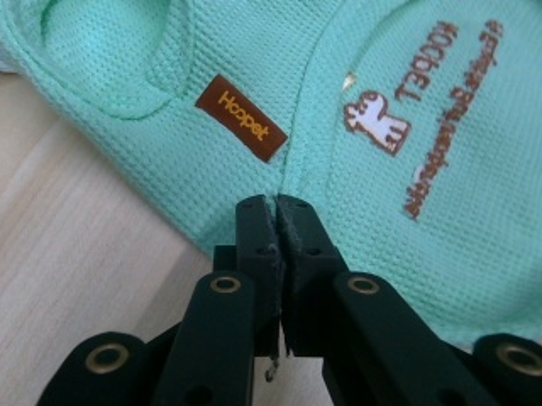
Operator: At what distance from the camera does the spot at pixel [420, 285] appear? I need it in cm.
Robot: Somewhere near 10.1 centimetres.
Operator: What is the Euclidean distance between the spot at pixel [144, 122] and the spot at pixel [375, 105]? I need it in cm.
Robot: My estimate is 7.3 centimetres.
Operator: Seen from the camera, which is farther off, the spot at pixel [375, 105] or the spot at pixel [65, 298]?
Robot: I think the spot at pixel [375, 105].
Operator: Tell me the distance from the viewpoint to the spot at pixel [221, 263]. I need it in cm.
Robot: It's about 8.3 centimetres away.
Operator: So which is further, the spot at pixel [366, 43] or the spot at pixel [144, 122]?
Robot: The spot at pixel [366, 43] is the more distant one.
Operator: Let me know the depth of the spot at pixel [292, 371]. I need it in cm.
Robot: Maybe 10.2 centimetres.
